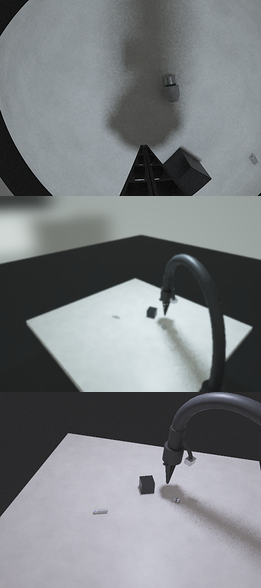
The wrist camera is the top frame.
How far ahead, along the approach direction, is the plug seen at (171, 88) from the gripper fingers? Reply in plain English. Counting only the direction the gripper points, the plug seen at (171, 88) is ahead of the jaw tips by 0.005 meters.
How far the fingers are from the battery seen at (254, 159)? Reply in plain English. Distance from the fingertips to the battery seen at (254, 159): 0.278 meters.
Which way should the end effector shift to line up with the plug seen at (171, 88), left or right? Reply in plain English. To bring the tool in line with the plug seen at (171, 88), nudge it right.
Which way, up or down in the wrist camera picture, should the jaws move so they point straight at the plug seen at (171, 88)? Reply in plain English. For the jaws to point directly at the plug seen at (171, 88), the camera frame direction is up.
